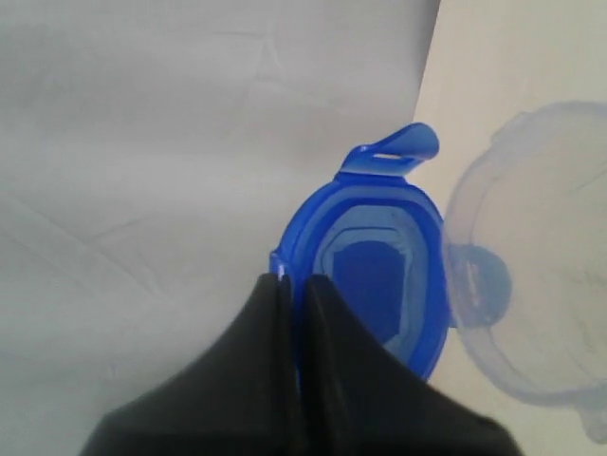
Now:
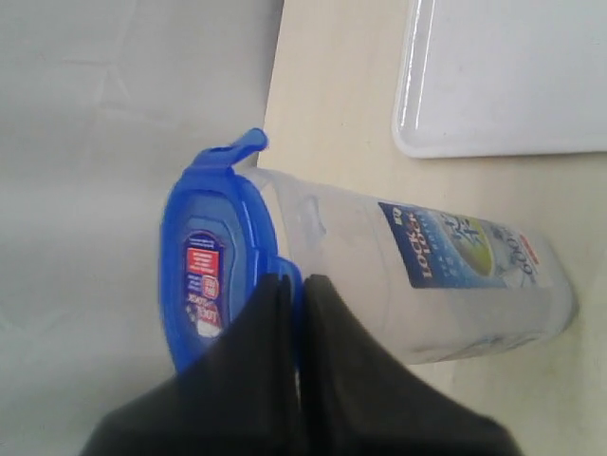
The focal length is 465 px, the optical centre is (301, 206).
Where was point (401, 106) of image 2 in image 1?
out of view
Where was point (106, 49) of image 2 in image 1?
[264, 21]
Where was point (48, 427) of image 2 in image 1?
hidden
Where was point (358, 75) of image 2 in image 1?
[561, 40]
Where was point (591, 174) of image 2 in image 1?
out of view
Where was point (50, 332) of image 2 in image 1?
[192, 305]
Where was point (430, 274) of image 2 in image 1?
out of view
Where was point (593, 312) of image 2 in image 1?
out of view
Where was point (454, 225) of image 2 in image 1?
out of view
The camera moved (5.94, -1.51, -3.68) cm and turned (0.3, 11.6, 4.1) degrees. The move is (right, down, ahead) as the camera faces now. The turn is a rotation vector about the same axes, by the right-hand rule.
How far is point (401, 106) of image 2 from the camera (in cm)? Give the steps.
In image 1: out of view, so can't triangulate
Depth: about 35.8 cm
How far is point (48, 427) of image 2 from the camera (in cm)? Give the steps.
In image 1: hidden, so can't triangulate
Depth: about 49.5 cm
